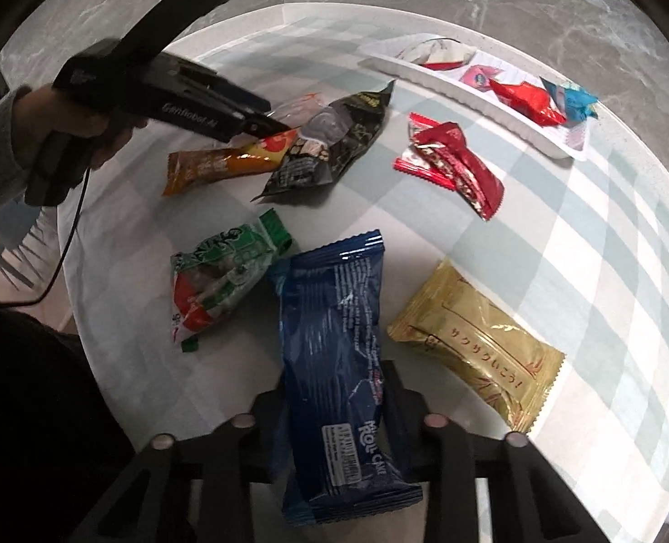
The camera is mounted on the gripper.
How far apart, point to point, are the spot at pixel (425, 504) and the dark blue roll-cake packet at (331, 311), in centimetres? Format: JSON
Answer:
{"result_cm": 11.2}
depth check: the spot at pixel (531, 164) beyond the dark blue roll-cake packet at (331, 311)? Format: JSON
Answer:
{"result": true}
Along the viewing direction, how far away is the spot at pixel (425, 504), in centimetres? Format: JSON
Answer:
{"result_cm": 9.8}
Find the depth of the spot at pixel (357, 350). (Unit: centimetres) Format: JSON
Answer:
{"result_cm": 10.2}
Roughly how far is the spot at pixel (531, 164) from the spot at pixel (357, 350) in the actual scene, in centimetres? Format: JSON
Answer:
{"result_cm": 23.7}
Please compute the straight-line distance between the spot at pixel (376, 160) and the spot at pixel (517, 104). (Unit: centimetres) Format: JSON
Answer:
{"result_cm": 16.2}
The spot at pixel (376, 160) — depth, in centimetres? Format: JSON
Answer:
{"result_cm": 19.8}
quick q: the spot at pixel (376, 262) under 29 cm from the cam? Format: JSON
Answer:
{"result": true}
